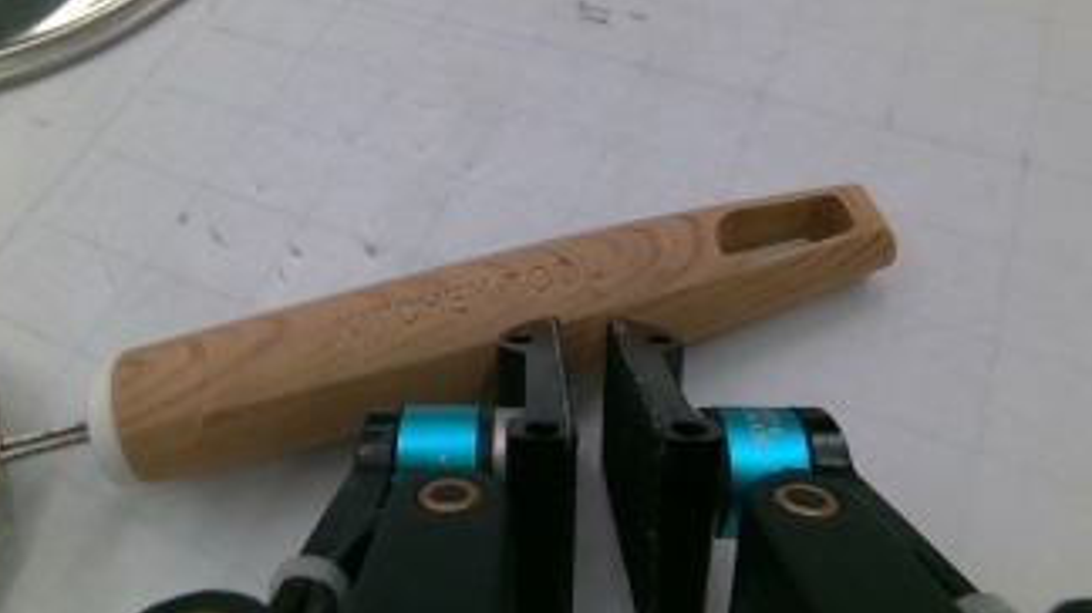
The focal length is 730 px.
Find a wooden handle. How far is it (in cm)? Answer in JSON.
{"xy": [261, 389], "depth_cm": 10.0}
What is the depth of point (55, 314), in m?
0.133
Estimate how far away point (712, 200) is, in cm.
13.5
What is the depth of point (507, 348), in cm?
8.8
